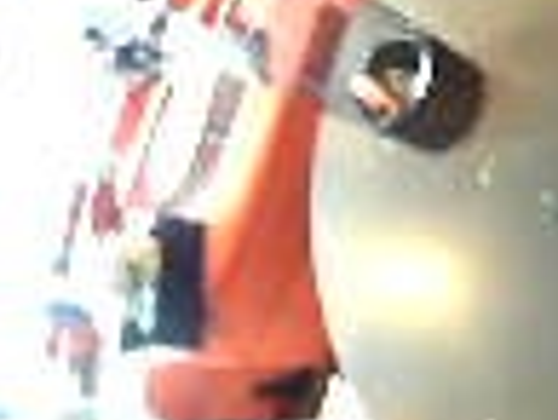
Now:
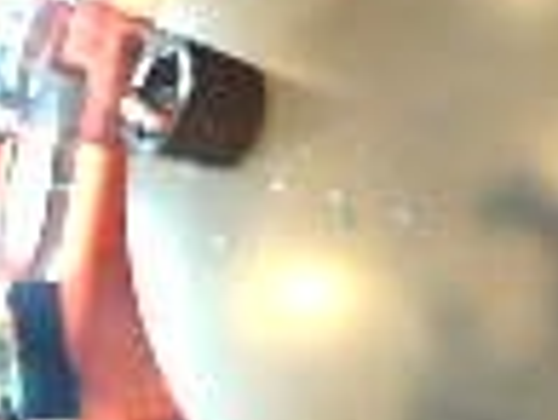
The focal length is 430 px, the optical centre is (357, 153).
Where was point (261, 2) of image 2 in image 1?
[482, 4]
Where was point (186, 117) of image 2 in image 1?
[422, 104]
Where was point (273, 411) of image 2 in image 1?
[437, 378]
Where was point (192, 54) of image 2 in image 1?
[423, 46]
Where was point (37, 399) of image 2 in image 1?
[166, 327]
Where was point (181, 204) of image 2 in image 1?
[373, 176]
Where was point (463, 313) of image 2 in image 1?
out of view
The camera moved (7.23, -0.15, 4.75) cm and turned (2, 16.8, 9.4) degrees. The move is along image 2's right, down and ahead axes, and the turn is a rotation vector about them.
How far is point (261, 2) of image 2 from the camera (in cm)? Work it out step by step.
Same point in image 1: (482, 4)
Lens distortion: too large to triangulate
Estimated depth ≈ 45.9 cm
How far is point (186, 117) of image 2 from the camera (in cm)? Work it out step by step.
Same point in image 1: (422, 104)
Lens distortion: too large to triangulate
Estimated depth ≈ 35.3 cm
